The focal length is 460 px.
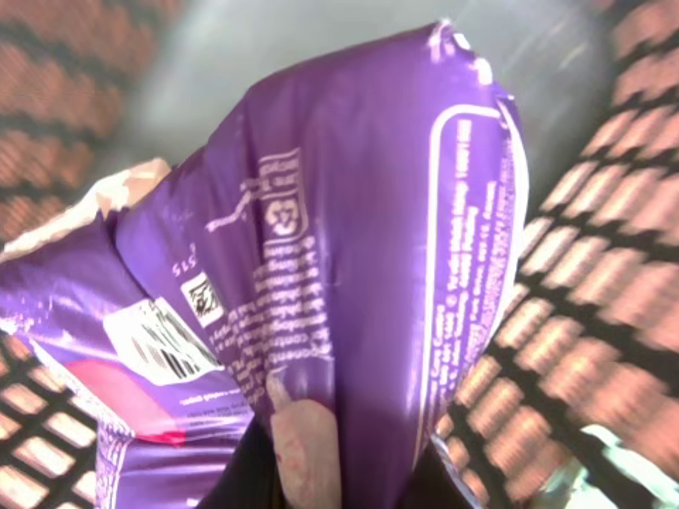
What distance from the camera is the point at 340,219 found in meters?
0.071

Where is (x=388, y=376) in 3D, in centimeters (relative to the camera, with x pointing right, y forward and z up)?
(0.7, 6.9, -1.8)

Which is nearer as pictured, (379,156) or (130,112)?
(379,156)

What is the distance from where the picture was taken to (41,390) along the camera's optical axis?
25.1cm

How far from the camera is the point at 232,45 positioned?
272mm

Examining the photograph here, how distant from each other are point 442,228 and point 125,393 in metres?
0.084

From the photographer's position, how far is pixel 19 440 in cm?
22.4

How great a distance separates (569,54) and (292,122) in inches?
9.66

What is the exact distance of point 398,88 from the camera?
70 millimetres

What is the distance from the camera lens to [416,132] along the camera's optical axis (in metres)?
0.069

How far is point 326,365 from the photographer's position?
7.1 cm

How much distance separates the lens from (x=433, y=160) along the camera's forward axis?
0.224 ft

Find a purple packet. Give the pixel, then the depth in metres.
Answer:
[335,283], 0.073 metres

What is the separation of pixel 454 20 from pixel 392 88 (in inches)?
9.18

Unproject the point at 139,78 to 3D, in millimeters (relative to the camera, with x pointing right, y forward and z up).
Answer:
(-122, 275, 108)

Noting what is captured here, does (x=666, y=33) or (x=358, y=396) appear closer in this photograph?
(x=358, y=396)

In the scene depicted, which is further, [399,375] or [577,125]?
[577,125]

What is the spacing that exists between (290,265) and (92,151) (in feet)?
0.851
